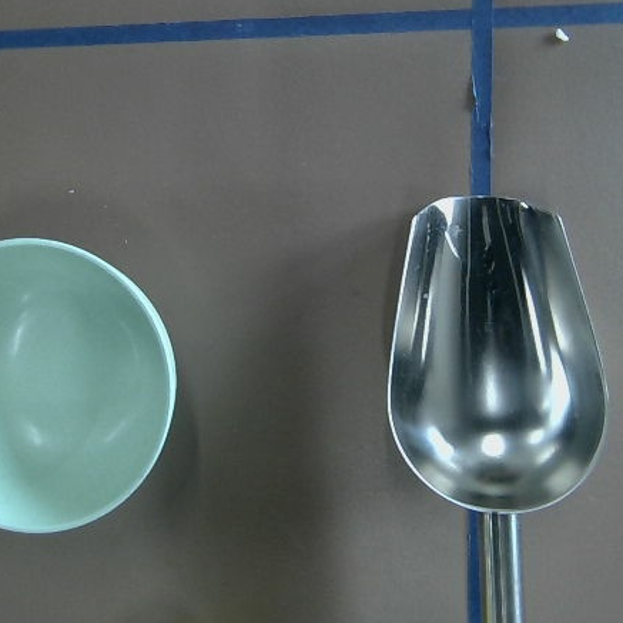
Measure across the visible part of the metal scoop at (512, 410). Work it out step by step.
Physical size ≈ 9.9 cm
Edges: (388, 410), (606, 410)
Size in pixels = 606 − 388 = 218 px
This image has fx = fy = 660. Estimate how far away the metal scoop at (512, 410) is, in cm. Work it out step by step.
Distance from the camera = focal length × physical size ÷ size in pixels = 660 × 9.9 ÷ 218 = 30.0 cm
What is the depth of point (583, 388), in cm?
30.4
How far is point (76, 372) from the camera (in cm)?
35.4
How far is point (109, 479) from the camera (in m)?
0.327
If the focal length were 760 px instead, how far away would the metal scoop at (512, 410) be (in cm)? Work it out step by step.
Distance from the camera = focal length × physical size ÷ size in pixels = 760 × 9.9 ÷ 218 = 34.5 cm
